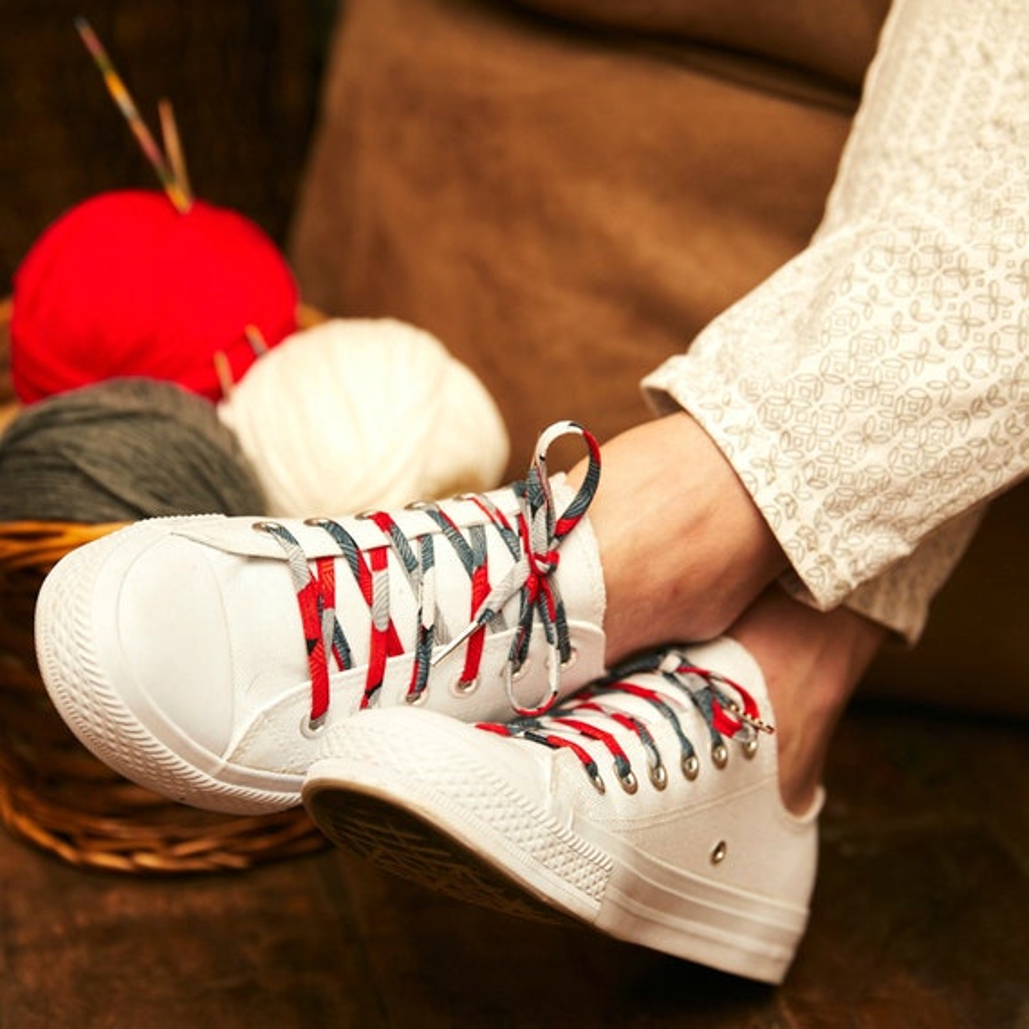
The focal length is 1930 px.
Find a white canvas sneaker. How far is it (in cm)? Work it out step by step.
Position in the image: (318, 629)
Edge pixels: (47, 688), (600, 569)
Size in the image = sqrt((600 - 47)^2 + (688 - 569)^2) = 566 px
Actual size: about 21.6 cm
Distance = focal length * actual size / size in the image = 1930 * 21.6 / 566 = 73.7 cm
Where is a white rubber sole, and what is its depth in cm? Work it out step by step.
Position in the image: (546, 869)
Edge pixels: (304, 789), (795, 948)
Size in the image = sqrt((795 - 304)^2 + (948 - 789)^2) = 516 px
Actual size: about 19.0 cm
Distance = focal length * actual size / size in the image = 1930 * 19.0 / 516 = 71.1 cm
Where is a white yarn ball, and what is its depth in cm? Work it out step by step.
Position in the image: (363, 419)
Edge pixels: (219, 412), (504, 426)
Size in the image = sqrt((504 - 219)^2 + (426 - 412)^2) = 285 px
Actual size: about 14.1 cm
Distance = focal length * actual size / size in the image = 1930 * 14.1 / 285 = 95.5 cm
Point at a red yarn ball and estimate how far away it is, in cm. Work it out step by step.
Position in the image: (145, 295)
Edge pixels: (11, 316), (289, 273)
Size in the image = sqrt((289 - 11)^2 + (316 - 273)^2) = 281 px
Actual size: about 14.7 cm
Distance = focal length * actual size / size in the image = 1930 * 14.7 / 281 = 101.0 cm
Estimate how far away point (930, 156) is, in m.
0.808
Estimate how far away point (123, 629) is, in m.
0.693
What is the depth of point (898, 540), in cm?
78.2
